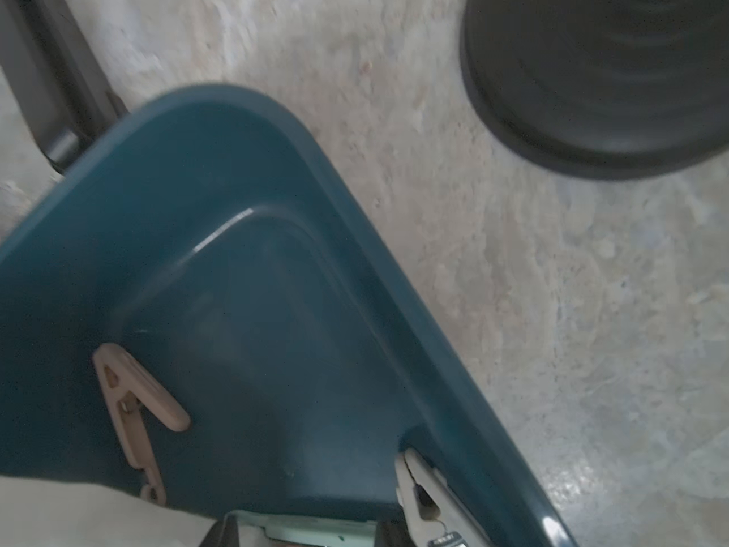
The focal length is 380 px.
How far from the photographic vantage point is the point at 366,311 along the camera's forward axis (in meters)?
0.162

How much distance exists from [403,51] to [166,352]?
0.552ft

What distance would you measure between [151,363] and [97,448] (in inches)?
1.77

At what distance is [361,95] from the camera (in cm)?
18.0

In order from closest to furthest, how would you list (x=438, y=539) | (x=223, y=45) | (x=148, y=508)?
(x=148, y=508) < (x=438, y=539) < (x=223, y=45)

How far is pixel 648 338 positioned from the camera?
152 millimetres

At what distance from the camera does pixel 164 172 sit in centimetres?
13.9

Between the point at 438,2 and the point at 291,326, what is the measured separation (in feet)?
0.467

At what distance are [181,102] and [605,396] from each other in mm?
174

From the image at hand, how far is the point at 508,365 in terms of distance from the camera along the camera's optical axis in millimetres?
156

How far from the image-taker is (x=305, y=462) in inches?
6.26

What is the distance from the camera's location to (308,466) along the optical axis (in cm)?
15.8

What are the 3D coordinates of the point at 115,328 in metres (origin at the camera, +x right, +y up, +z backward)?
(-0.128, -0.026, -0.176)

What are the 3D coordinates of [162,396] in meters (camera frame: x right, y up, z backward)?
(-0.095, -0.054, -0.161)

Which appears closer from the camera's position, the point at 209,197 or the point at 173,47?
the point at 209,197

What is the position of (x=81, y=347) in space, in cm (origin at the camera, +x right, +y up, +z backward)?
(-13.9, -3.3, -16.6)

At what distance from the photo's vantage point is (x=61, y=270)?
0.141 meters

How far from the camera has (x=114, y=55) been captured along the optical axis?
20.8cm

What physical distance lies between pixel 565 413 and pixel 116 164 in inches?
7.20

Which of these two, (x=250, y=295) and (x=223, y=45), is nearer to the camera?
(x=250, y=295)

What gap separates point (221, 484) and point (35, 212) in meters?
0.130

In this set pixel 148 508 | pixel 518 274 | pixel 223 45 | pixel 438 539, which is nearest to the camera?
pixel 148 508

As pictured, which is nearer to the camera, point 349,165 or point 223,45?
point 349,165
